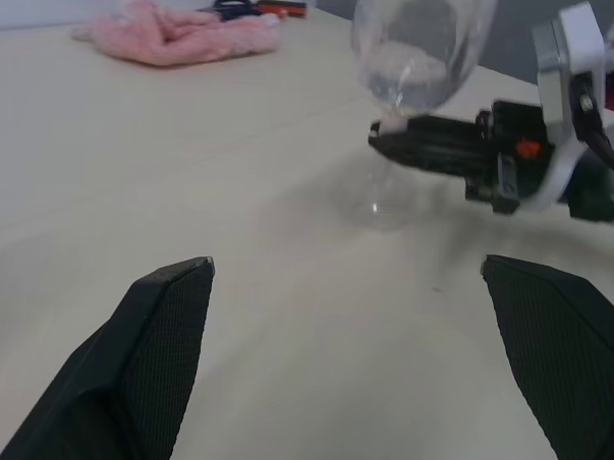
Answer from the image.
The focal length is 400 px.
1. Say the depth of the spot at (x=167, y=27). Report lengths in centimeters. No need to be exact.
48 cm
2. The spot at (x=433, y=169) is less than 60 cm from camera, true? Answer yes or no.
Yes
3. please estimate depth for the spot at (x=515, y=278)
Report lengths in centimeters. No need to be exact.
9 cm
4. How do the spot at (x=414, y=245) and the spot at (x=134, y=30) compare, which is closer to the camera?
The spot at (x=414, y=245)
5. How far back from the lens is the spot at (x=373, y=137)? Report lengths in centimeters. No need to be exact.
27 cm
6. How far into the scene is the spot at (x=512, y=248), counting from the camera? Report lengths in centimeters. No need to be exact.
30 cm
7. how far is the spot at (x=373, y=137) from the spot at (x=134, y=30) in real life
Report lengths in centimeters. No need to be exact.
35 cm
